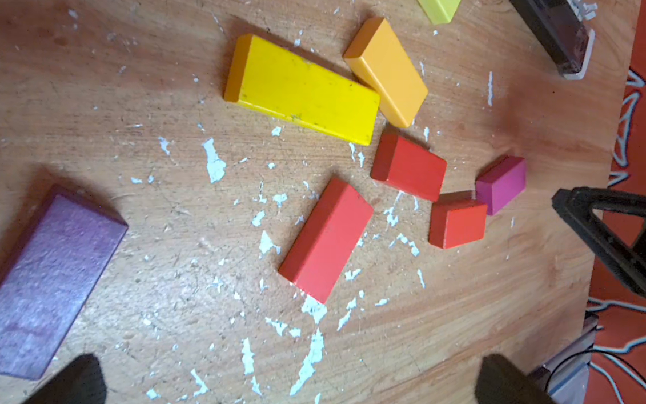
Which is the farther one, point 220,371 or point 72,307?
point 220,371

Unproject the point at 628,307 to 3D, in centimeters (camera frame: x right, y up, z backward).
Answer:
(46.9, -14.8, -66.5)

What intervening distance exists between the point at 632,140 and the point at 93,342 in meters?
0.764

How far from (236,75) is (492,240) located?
306 mm

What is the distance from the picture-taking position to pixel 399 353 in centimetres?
31.6

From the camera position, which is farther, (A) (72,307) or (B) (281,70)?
(B) (281,70)

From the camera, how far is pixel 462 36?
0.944 feet

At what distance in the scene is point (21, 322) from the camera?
12.7 cm

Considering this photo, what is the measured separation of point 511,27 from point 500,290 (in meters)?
0.238

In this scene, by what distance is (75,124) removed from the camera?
0.441ft

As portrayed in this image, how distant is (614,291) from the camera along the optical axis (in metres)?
0.675

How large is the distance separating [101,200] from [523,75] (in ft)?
1.190

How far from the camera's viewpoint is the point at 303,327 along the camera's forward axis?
24.0 centimetres

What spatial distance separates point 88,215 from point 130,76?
0.175 ft

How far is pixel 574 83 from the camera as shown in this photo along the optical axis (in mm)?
443

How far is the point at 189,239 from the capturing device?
6.98 inches

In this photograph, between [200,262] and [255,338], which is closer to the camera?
[200,262]

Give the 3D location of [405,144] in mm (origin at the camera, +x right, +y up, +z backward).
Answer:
(51, 35, -246)

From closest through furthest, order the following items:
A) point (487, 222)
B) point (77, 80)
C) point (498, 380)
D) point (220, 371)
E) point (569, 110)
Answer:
1. point (498, 380)
2. point (77, 80)
3. point (220, 371)
4. point (487, 222)
5. point (569, 110)

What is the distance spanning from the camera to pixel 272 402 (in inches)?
9.30

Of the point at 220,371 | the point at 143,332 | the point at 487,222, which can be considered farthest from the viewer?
the point at 487,222

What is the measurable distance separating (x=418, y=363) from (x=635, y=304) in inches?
20.16

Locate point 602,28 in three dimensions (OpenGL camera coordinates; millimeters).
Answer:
(329, 195, -468)
